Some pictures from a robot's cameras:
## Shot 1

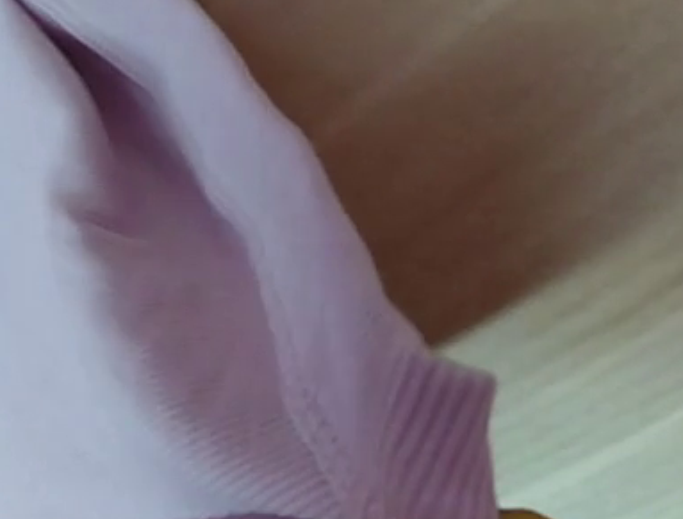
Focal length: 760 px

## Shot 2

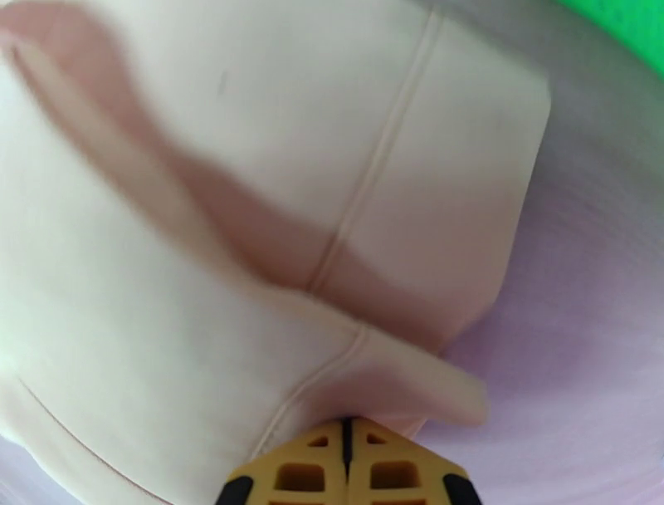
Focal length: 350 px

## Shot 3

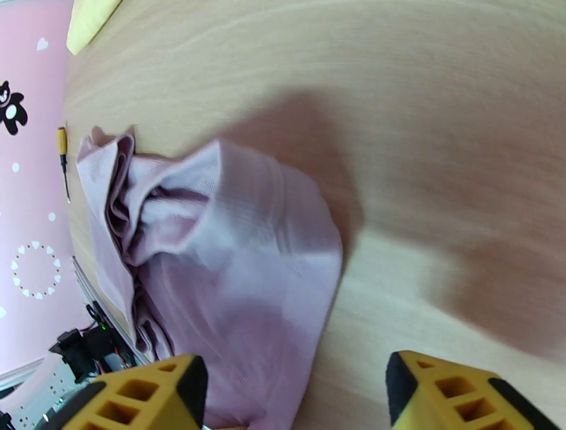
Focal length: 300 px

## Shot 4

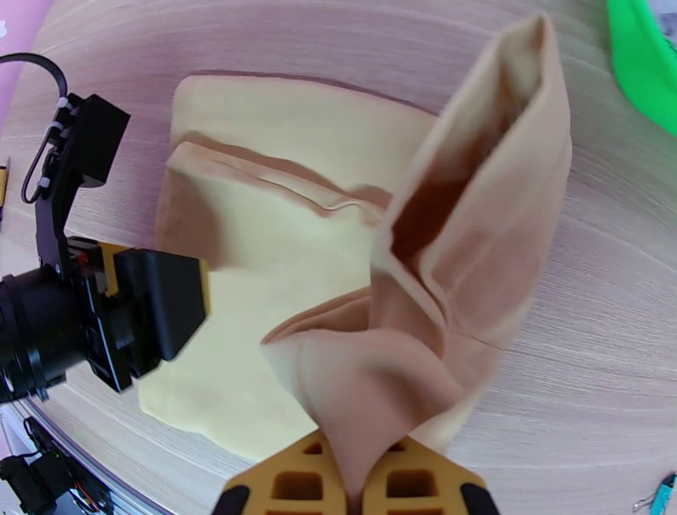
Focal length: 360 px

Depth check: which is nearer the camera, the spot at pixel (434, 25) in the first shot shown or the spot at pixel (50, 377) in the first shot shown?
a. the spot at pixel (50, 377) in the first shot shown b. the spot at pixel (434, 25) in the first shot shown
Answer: b
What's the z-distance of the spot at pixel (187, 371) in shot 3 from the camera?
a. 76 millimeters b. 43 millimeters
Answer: a
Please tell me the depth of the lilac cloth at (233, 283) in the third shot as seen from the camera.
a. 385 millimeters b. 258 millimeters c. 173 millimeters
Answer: c
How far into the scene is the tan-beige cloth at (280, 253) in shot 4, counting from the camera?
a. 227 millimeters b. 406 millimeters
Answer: a
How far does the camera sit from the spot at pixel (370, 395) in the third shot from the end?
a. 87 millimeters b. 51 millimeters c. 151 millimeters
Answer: a
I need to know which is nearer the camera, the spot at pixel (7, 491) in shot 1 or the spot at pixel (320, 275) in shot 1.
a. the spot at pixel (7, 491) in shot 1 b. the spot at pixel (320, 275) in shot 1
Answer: b
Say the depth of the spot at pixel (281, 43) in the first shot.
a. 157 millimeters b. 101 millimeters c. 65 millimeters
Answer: a
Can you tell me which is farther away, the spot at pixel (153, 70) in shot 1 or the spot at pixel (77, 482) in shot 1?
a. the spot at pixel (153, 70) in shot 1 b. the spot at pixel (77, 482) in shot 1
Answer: b
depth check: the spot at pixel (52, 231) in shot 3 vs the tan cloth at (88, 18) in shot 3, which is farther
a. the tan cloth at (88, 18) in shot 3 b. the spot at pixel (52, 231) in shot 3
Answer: b
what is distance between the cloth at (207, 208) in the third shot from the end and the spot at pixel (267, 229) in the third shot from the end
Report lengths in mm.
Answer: 18 millimeters.
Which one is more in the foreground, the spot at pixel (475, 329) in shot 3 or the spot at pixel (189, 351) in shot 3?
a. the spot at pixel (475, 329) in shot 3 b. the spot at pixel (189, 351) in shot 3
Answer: a
